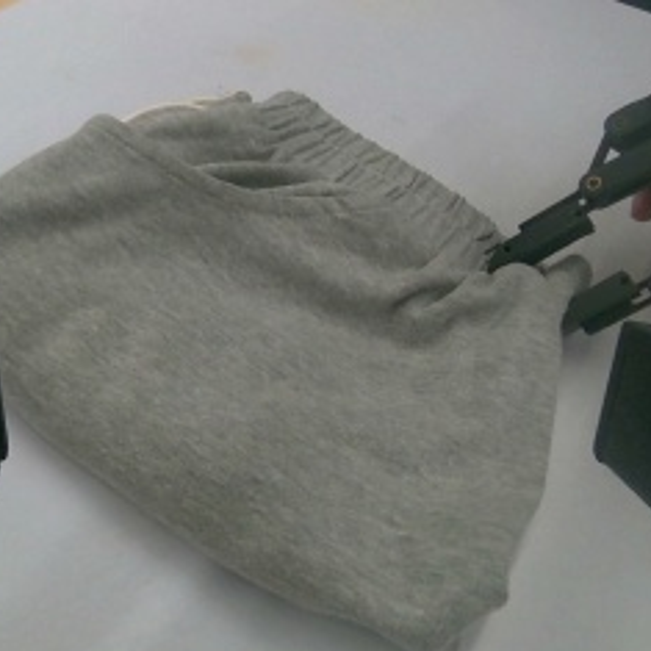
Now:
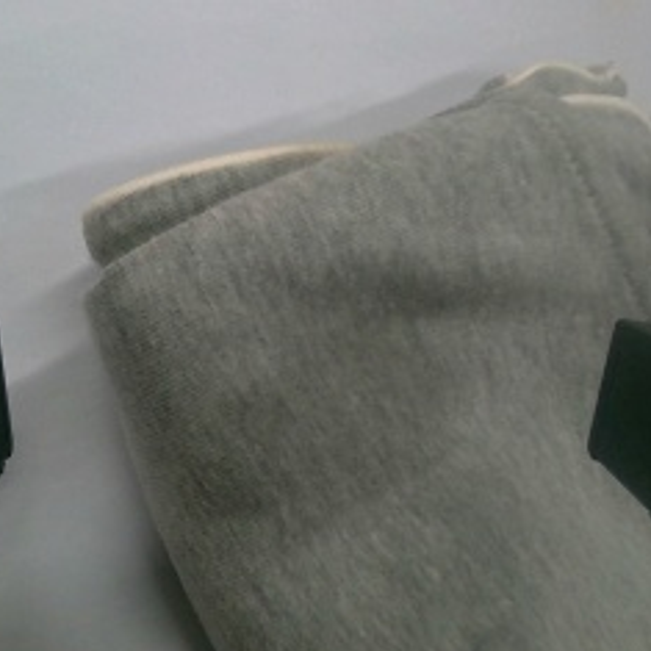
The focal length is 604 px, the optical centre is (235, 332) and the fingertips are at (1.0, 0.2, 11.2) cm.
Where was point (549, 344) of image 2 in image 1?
[159, 221]
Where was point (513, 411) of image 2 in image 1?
[150, 258]
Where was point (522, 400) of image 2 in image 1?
[156, 252]
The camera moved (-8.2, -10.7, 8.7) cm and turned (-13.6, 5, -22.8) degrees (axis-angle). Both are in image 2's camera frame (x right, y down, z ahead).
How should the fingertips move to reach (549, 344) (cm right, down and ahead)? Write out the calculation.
Match in image 1: (159, 221)
Lens distortion: small
With the camera's turn undone = (159, 221) rotated by (13.6, -5, 22.8) degrees = (181, 30)
Parallax in x = 181 - 549 = -368 px
Pixels from centre = 181 - 235 = -54 px
Depth = (focal length * move right - pixels from centre * move ahead) / parallax = (604 * (-8.2) - (-54) * 8.7) / (-368) = (-4952.8 - (-469.8)) / (-368) = -4483 / (-368) = 12.2 cm
Right of the camera = (x - centre x) * depth / focal length = (549 - 235) * 12.2 / 604 = 6.3 cm
Down from the camera = (y - centre y) * depth / focal length = (344 - 332) * 12.2 / 604 = 0.2 cm
Offset = (right, down, depth) - fingertips = (6.3, 0.2, 12.2) - (1.0, 0.2, 11.2) = (5.3, 0.0, 1.0) cm
Between the fingers? no
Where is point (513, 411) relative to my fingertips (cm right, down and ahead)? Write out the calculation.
Match in image 1: (150, 258)
Lens distortion: small
With the camera's turn undone = (150, 258) rotated by (13.6, -5, 22.8) degrees = (157, 66)
Parallax in x = 157 - 513 = -356 px
Pixels from centre = 157 - 235 = -78 px
Depth = (focal length * move right - pixels from centre * move ahead) / parallax = (604 * (-8.2) - (-78) * 8.7) / (-356) = (-4952.8 - (-678.6)) / (-356) = -4274.2 / (-356) = 12.0 cm
Right of the camera = (x - centre x) * depth / focal length = (513 - 235) * 12.0 / 604 = 5.5 cm
Down from the camera = (y - centre y) * depth / focal length = (411 - 332) * 12.0 / 604 = 1.6 cm
Offset = (right, down, depth) - fingertips = (5.5, 1.6, 12.0) - (1.0, 0.2, 11.2) = (4.5, 1.4, 0.8) cm
Between the fingers? maybe
